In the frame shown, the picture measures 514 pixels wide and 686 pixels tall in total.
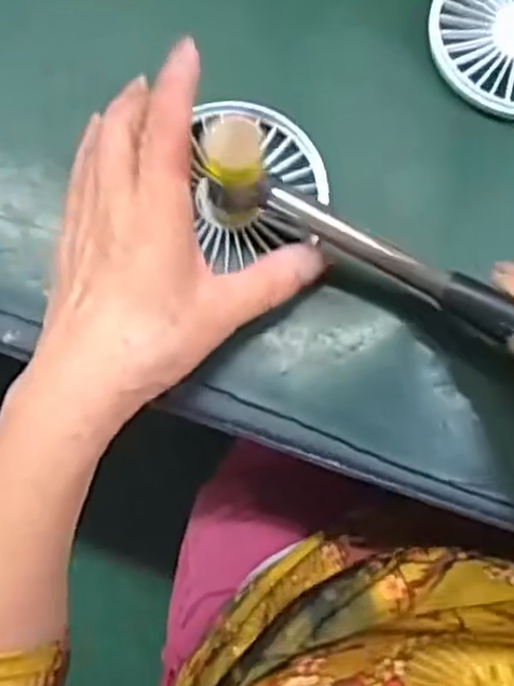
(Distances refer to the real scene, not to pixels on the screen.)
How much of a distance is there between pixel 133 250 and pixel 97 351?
4.1 cm

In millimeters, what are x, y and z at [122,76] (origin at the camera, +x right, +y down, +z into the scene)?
(-65, -130, 368)

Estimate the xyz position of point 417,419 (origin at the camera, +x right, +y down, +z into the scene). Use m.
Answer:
(0.071, 0.033, 0.342)

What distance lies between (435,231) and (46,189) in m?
0.187

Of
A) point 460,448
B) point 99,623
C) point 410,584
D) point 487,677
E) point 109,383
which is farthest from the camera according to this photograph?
point 99,623

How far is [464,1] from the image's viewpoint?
14.14 inches

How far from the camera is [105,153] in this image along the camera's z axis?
0.322m

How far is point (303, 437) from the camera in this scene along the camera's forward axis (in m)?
0.343

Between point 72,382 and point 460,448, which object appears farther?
point 460,448

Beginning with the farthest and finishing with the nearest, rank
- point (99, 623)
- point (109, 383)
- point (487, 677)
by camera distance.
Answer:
point (99, 623)
point (109, 383)
point (487, 677)

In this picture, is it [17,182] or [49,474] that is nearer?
[49,474]

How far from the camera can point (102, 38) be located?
14.56 inches

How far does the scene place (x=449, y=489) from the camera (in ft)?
1.118

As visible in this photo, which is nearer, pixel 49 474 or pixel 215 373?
pixel 49 474

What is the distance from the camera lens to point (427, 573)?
0.385 metres

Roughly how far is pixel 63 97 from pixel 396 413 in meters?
0.216

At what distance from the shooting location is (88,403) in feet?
0.983

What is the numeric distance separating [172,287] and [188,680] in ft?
0.894

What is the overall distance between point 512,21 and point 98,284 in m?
0.232

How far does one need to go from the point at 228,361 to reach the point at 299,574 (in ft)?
0.595

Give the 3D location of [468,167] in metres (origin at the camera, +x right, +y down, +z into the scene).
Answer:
(0.103, -0.085, 0.368)

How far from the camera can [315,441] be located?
0.343 m

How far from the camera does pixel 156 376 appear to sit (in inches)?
12.11
